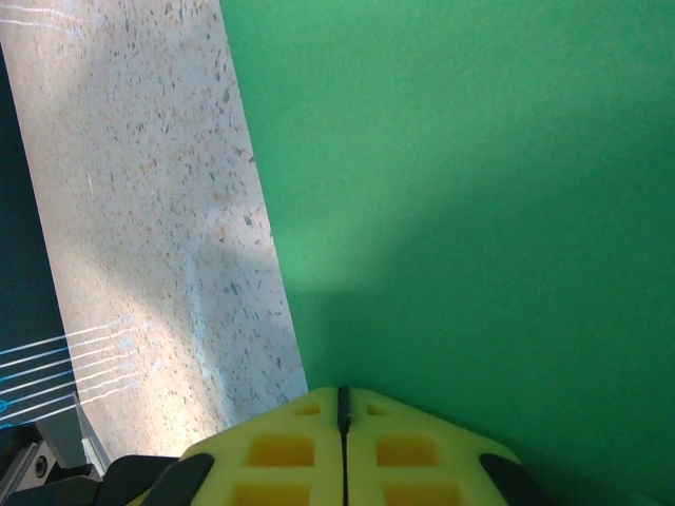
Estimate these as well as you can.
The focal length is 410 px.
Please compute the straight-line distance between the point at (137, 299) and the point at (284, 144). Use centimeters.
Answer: 17.5 centimeters
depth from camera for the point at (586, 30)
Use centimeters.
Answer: 4.7 centimeters
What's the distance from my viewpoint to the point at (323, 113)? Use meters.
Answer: 0.083 meters
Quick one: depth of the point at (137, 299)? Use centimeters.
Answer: 23.0 centimeters
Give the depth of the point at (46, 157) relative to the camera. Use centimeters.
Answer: 38.7 centimeters
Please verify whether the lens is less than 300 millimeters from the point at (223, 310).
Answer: Yes
